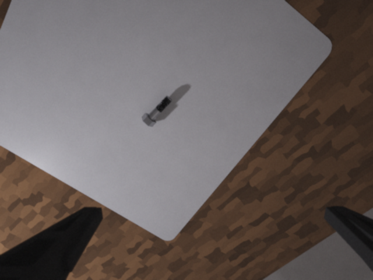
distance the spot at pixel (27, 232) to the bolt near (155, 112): 338mm
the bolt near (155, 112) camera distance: 319mm
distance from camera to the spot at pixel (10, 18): 301mm
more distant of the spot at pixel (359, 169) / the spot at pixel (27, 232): the spot at pixel (27, 232)
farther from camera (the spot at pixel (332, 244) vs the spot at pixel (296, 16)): the spot at pixel (332, 244)
